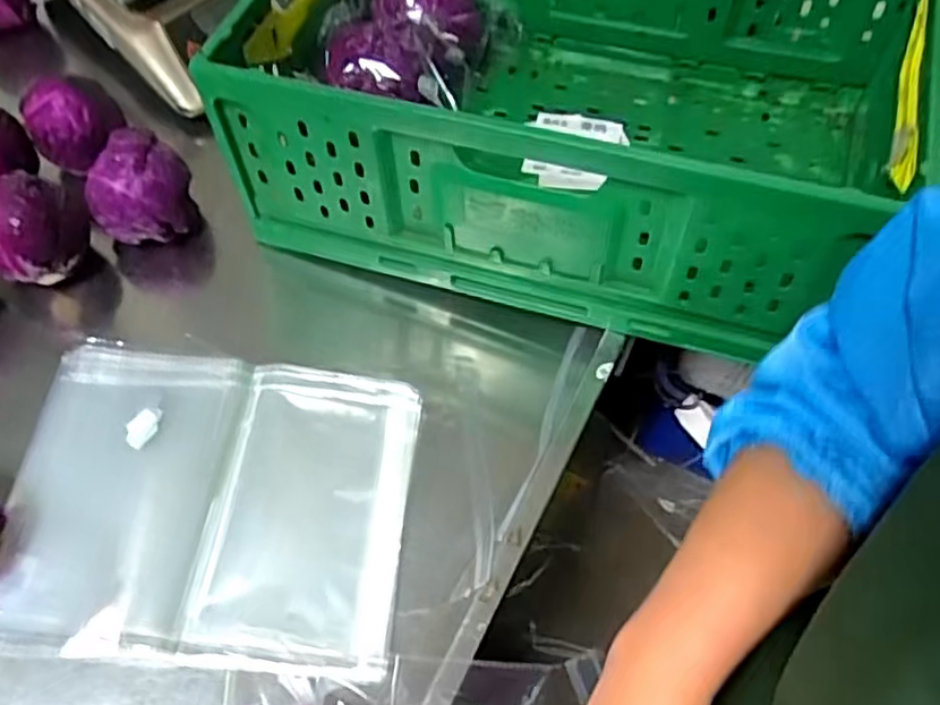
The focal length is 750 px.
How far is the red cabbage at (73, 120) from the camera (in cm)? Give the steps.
Opposite edges: (28, 88), (103, 149)
Real size ≈ 10.3 cm
Size in the image = √((103 − 28)² + (149 − 88)²) = 97 px
Distance = focal length × real size ÷ size in the image = 750 × 10.3 ÷ 97 = 79.6 cm
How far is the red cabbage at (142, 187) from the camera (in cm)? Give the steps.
Opposite edges: (137, 128), (137, 247)
Real size ≈ 12.0 cm
Size in the image = 247 − 128 = 119 px
Distance = focal length × real size ÷ size in the image = 750 × 12.0 ÷ 119 = 75.6 cm
